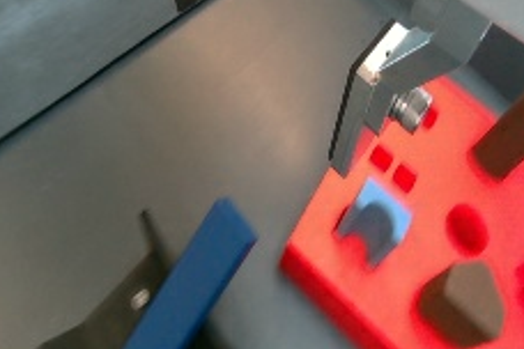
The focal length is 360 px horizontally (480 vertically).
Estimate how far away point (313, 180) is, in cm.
38.4
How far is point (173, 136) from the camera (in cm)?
38.8
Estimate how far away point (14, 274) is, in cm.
31.4
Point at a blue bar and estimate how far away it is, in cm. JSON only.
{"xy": [224, 242], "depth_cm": 24.0}
